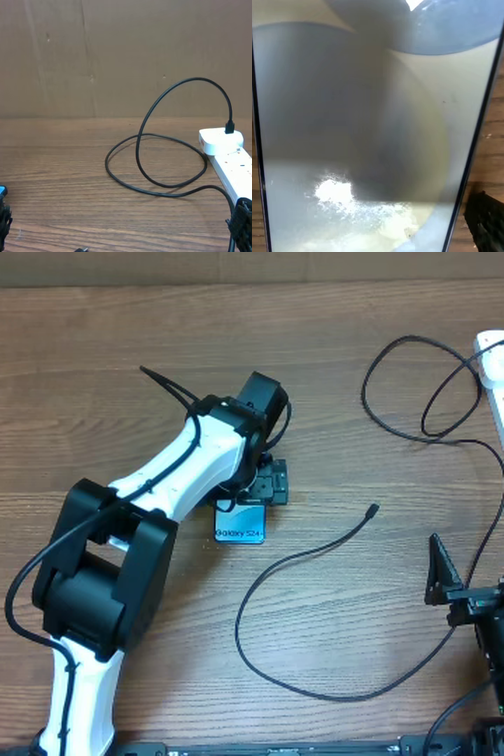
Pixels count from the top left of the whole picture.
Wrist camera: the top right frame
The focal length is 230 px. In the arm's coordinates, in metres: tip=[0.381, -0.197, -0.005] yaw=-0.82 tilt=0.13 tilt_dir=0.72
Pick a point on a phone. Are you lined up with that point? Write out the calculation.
Phone: at (368, 126)
Spot straight below the gripper: (346, 206)
Error right in the image ≈ 0.008 m
Error up in the image ≈ 0.038 m
Image right, in the arm's axes = (cos(yaw), sin(yaw)) = (cos(-0.82), sin(-0.82)) = (0.682, -0.731)
Image up, in the arm's axes = (-sin(yaw), cos(yaw)) = (0.731, 0.682)
Move = error right * image right + error up * image up = 0.008 * (0.682, -0.731) + 0.038 * (0.731, 0.682) = (0.033, 0.020) m
Goal = tip + move = (0.381, -0.197) + (0.033, 0.020) = (0.414, -0.177) m
Length of the move = sqrt(0.033^2 + 0.020^2) = 0.039 m
Lined up (within 0.02 m)? 0.039 >= 0.02, so no
